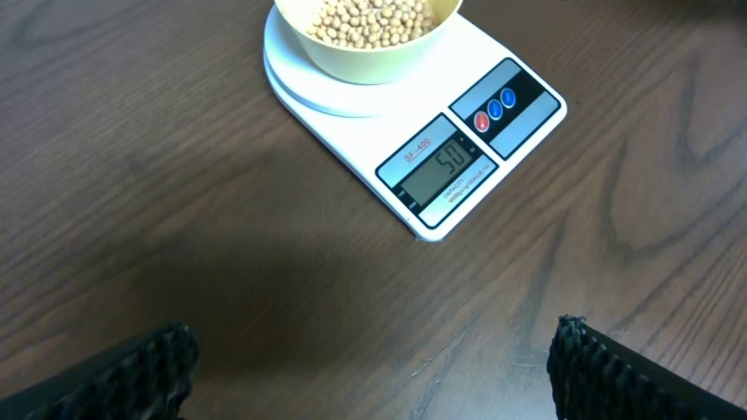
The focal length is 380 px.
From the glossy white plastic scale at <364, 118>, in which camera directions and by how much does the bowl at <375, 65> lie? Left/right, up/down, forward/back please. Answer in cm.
Right: 0.7 cm, up: 2.2 cm, back: 3.7 cm.
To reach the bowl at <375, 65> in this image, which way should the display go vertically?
Up.
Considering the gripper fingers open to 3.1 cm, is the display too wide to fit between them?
No.
